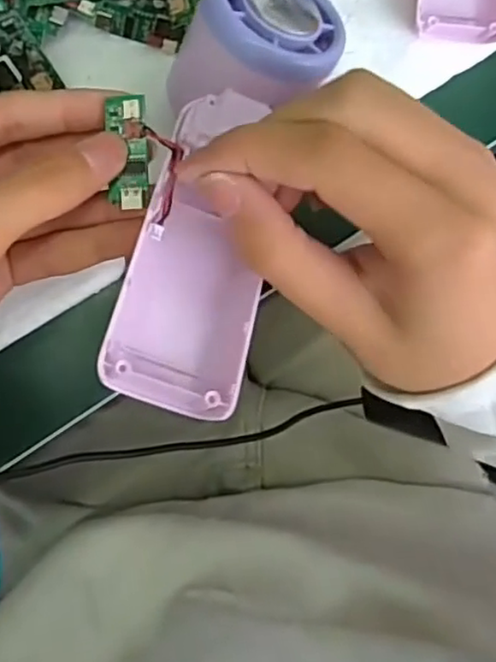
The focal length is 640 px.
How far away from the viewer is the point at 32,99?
20.9 centimetres

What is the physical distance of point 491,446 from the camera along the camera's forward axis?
9.76 inches

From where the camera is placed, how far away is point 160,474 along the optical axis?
16.50 inches

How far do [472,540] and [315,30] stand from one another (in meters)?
0.305

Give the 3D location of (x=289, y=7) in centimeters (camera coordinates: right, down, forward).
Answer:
(1.6, -12.0, 22.2)

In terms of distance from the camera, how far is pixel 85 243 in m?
0.224

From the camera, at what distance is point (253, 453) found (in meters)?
0.411

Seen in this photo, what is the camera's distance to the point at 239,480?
413mm

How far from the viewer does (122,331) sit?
194 mm

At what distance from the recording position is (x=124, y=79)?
0.271 metres

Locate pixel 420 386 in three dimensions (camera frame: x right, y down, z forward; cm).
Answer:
(5.6, 1.5, 23.0)

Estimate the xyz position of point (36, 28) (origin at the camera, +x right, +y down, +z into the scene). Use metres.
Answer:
(-0.092, -0.132, 0.253)

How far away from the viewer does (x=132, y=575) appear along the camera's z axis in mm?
352

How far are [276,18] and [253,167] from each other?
0.075 m
